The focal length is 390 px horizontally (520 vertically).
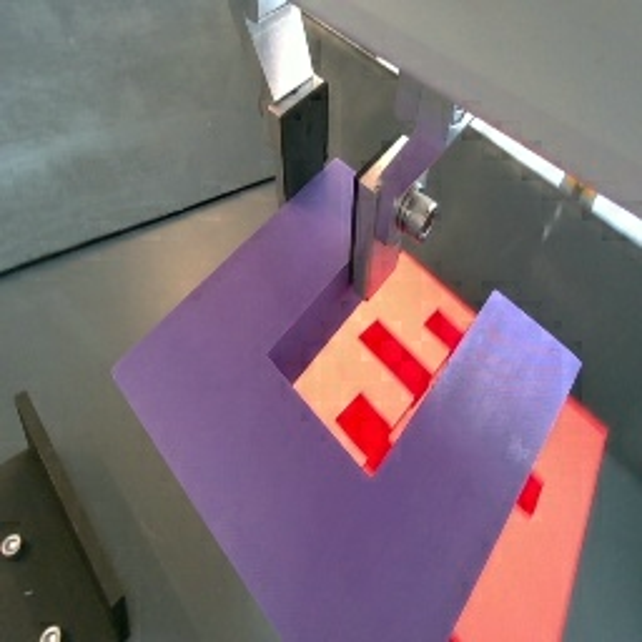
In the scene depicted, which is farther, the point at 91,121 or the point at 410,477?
the point at 91,121

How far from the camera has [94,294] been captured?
1.185 ft

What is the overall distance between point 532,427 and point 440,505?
0.03 metres

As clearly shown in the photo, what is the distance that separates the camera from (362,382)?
0.31m

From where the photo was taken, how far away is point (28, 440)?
244 mm

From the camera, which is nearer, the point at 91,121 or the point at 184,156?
the point at 91,121

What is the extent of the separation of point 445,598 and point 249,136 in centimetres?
51.8

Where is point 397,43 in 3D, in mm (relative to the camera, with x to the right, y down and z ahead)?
(15, -36, 68)

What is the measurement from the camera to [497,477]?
10.2 cm

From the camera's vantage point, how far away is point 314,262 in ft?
0.43

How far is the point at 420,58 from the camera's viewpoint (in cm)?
6.6

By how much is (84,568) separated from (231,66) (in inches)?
18.52

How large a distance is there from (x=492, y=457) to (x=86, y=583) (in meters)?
0.24

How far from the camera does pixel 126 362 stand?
114 millimetres

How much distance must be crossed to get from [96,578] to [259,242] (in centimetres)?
16.7

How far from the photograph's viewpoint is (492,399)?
0.11 metres

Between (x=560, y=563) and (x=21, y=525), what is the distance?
34.8cm

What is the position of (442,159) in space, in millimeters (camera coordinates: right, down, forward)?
(155, -146, 470)

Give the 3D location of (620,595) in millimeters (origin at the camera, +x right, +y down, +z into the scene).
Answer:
(255, 172, 324)

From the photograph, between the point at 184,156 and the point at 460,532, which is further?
the point at 184,156

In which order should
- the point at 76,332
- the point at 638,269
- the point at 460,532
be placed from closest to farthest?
the point at 460,532
the point at 76,332
the point at 638,269

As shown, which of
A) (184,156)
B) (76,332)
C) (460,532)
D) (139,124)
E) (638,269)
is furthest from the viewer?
(184,156)

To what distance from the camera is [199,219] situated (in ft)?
1.53
